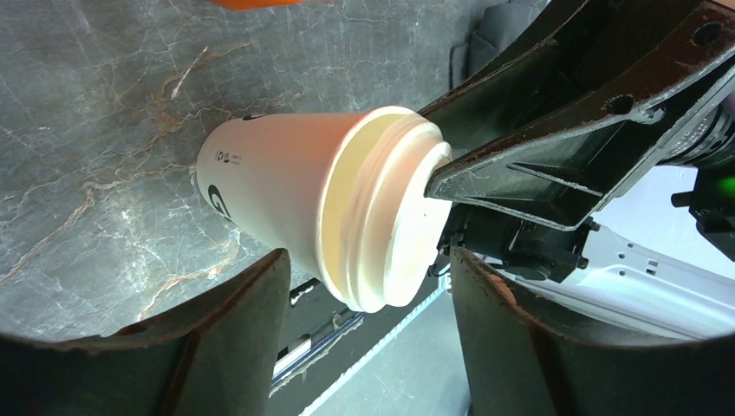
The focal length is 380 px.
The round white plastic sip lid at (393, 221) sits 0.02 metres from the gripper's fingertips.
